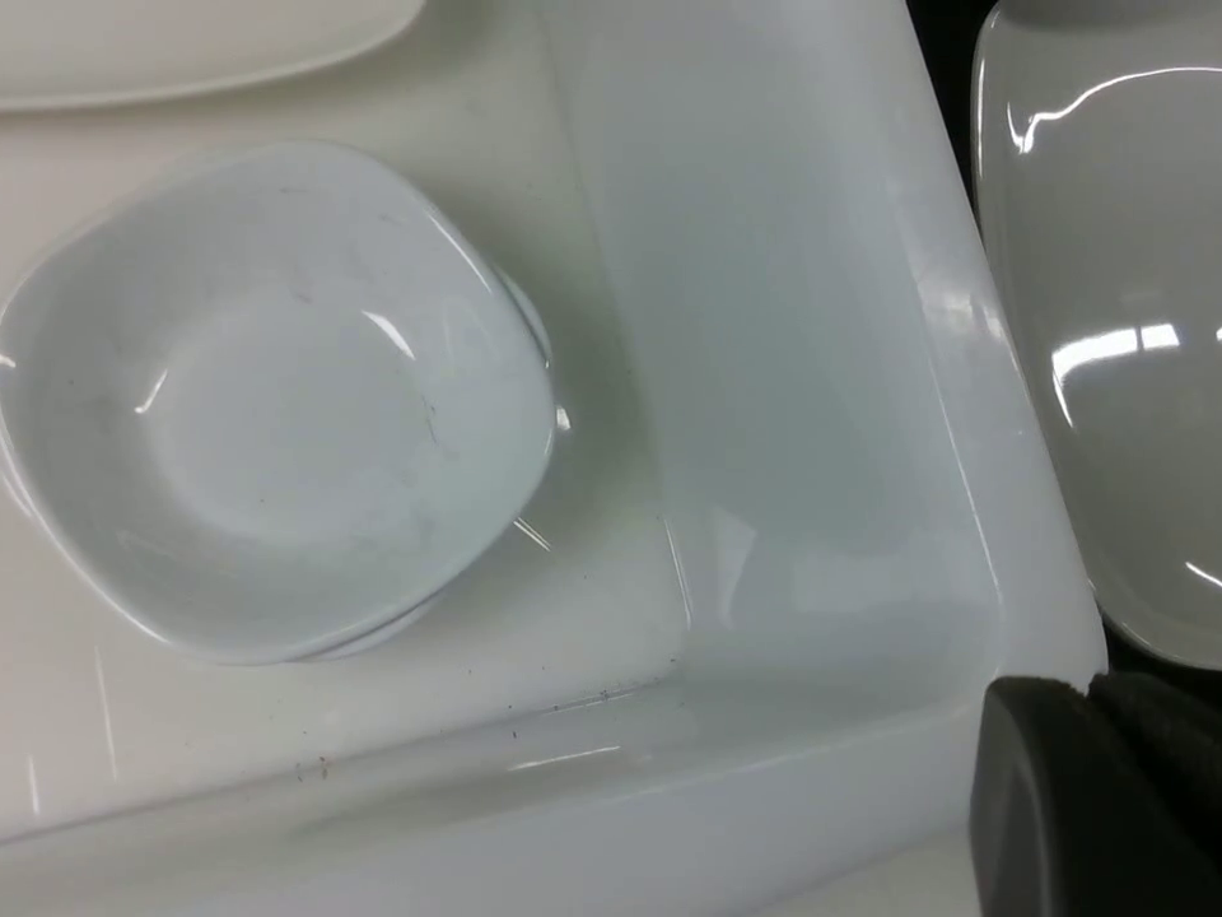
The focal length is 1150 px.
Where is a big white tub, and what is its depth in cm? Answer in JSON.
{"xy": [802, 383], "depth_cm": 25.7}
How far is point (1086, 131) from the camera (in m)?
0.415
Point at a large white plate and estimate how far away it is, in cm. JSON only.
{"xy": [1208, 383], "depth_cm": 39.9}
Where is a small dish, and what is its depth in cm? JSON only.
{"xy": [280, 408], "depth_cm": 30.1}
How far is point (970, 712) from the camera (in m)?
0.202
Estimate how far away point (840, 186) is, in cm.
22.7
